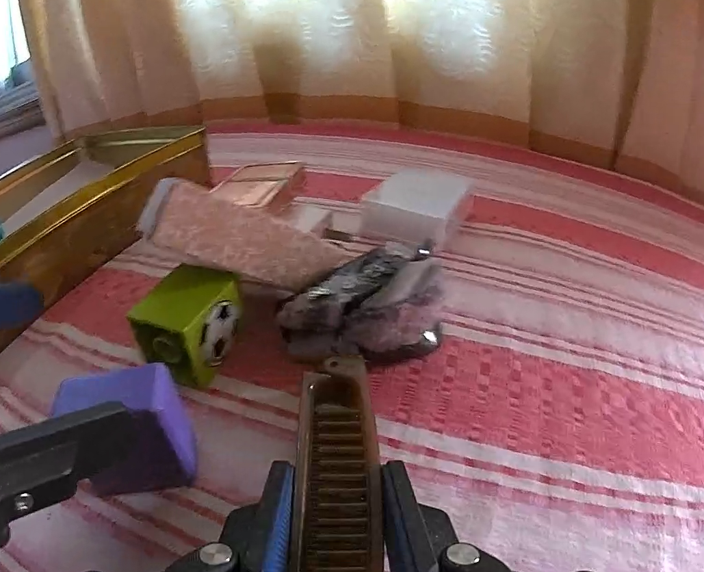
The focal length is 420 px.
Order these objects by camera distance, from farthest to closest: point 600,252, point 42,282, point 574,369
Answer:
point 600,252 > point 42,282 > point 574,369

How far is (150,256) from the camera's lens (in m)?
0.24

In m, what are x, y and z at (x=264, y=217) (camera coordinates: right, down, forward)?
(-0.033, -0.027, 0.158)

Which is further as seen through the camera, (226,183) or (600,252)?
(600,252)

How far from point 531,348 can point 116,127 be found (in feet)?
2.08

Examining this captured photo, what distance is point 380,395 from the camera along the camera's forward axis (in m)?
0.15

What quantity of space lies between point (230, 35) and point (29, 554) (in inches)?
20.64

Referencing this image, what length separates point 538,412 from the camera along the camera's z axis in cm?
14.6

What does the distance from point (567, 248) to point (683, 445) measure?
6.15 inches

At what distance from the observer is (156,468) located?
11.0 cm

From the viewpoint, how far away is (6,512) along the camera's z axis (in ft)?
0.17

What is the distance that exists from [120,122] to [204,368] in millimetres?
562

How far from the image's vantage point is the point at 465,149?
42.4cm

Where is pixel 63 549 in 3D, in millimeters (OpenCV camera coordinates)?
(-95, 81, 93)

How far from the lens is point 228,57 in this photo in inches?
17.69

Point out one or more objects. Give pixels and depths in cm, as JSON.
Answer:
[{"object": "brown comb", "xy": [338, 510], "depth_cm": 10.0}]

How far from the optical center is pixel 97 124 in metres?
0.55

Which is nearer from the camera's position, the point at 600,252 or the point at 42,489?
the point at 42,489
